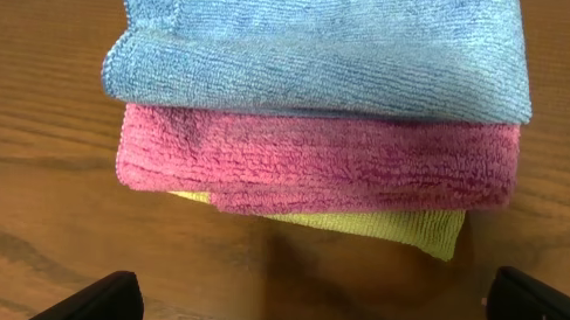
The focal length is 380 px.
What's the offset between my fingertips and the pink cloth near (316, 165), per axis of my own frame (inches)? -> 0 right, 0 up, 2 forward
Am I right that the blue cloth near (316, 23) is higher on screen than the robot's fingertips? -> Yes.
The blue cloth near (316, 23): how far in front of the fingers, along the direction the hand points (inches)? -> 3
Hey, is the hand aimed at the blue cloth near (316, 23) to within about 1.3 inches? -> No.
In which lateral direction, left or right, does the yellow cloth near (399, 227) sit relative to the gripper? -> right
